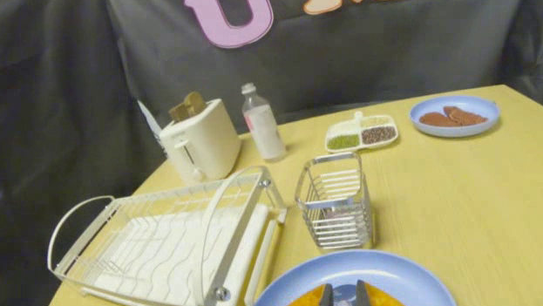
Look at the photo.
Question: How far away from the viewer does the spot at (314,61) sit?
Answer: 809 mm, roughly.

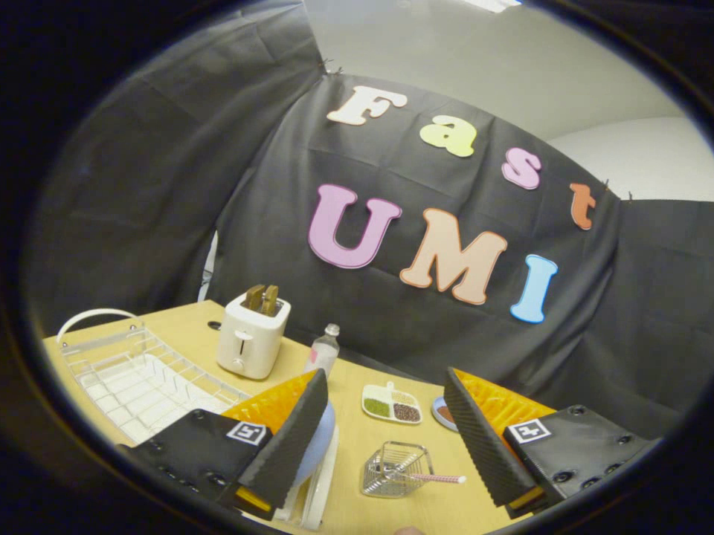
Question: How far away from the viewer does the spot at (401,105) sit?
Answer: 829 mm, roughly.

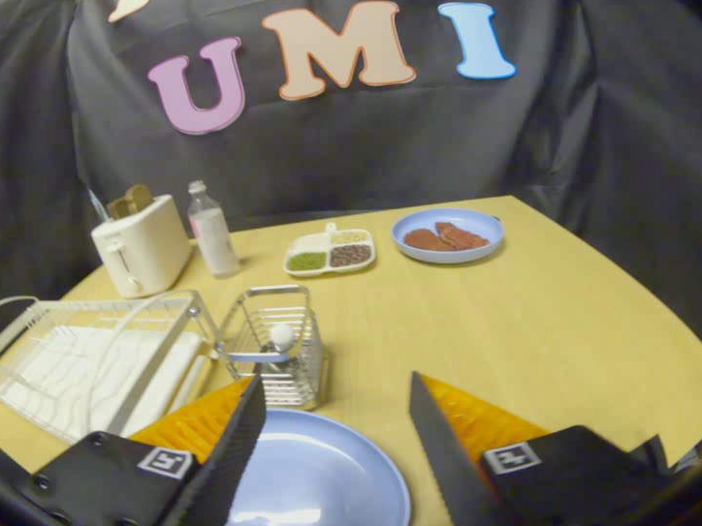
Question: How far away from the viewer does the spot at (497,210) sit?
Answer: 640 mm, roughly.

